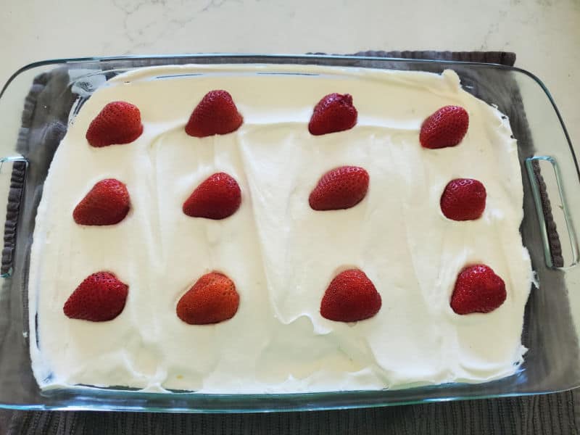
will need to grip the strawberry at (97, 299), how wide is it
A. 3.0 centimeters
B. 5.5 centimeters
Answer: A
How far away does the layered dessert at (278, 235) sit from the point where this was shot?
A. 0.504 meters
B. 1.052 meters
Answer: A
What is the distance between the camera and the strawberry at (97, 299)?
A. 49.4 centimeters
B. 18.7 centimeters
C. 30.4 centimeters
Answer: A
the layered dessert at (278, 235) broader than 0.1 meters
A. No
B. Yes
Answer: B
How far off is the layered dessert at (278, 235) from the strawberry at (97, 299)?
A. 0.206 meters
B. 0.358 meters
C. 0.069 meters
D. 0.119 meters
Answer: D
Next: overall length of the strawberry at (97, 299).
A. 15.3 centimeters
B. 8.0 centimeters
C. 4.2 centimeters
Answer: C
